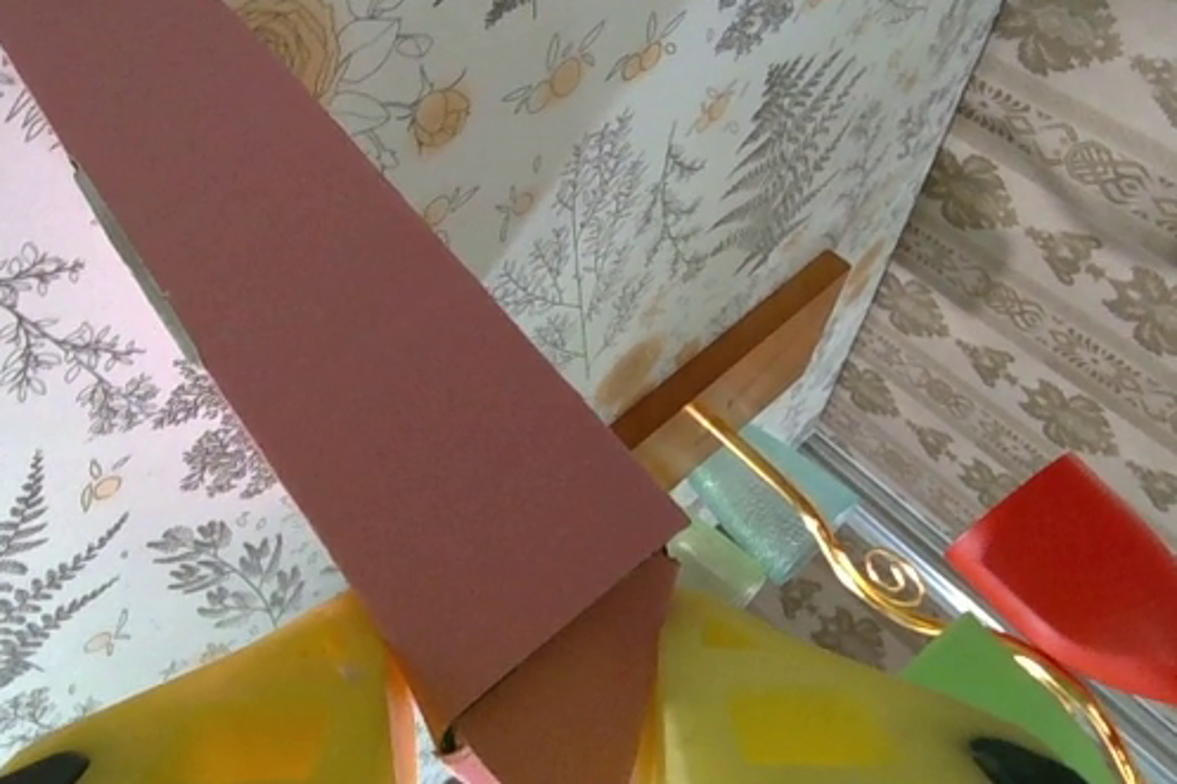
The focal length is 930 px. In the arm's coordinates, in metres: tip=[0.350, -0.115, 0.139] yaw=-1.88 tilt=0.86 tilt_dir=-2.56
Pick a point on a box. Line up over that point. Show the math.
Box: at (313, 283)
Going straight down, the gripper lands at: (525, 644)
Error right in the picture: about 0.007 m (as if seen from straight overhead; perspective puts the point's pixel left of the landing spot)
Error up in the picture: about 0.013 m
Picture right, in the arm's axes = (cos(yaw), sin(yaw)) = (cos(-1.88), sin(-1.88)) = (-0.304, -0.953)
Picture up, in the arm's axes = (-sin(yaw), cos(yaw)) = (0.953, -0.304)
Move = error right * picture right + error up * picture up = 0.007 * (-0.304, -0.953) + 0.013 * (0.953, -0.304) = (0.010, -0.011) m
Target = tip + move = (0.350, -0.115) + (0.010, -0.011) = (0.360, -0.126) m
Distance to move = sqrt(0.010^2 + (-0.011)^2) = 0.015 m
Lined up already (within 0.02 m)? 0.015 < 0.02, so yes
